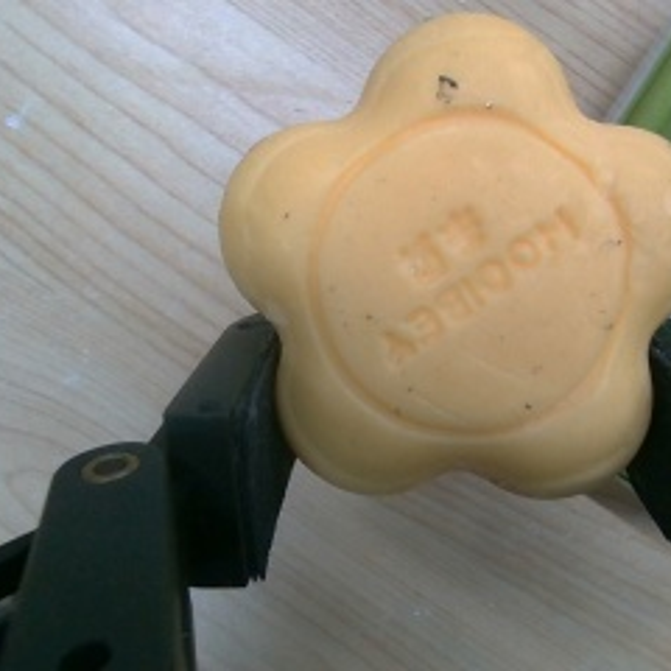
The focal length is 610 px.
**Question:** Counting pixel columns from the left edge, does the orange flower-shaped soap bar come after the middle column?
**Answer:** yes

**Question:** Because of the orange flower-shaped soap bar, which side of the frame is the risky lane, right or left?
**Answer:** right

